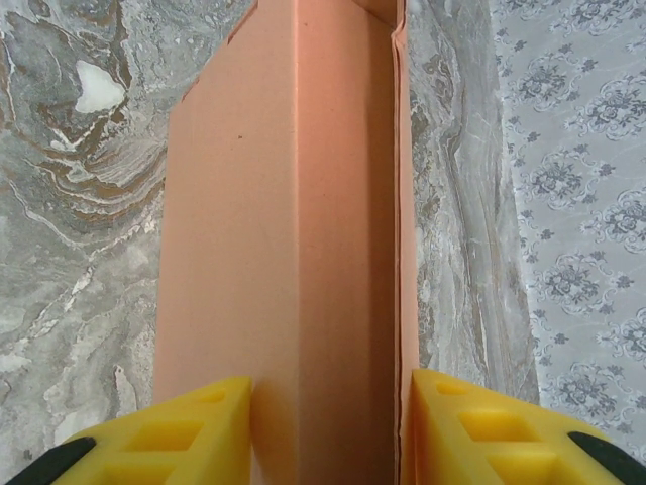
- Quick one: depth of the salmon-orange thin cardboard box at (x=293, y=253) (cm)? Format: JSON
- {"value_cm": 8.8}
- Need the farther of the surface at (x=221, y=212) and the surface at (x=400, y=414) from the camera. Format: JSON
- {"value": "surface at (x=221, y=212)"}
- the camera and the surface at (x=521, y=413) more than 20cm apart? Format: JSON
- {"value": false}
- Depth estimate for the surface at (x=530, y=180), please. Use cm. Format: JSON
- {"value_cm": 46.0}
- Verify: the surface at (x=40, y=106) has smaller depth from the camera than the surface at (x=301, y=281). Format: JSON
- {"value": false}
- I need the actual distance from the salmon-orange thin cardboard box at (x=293, y=253) to the surface at (x=530, y=180), not the on-screen one. Use cm. Format: JSON
- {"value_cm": 45.4}
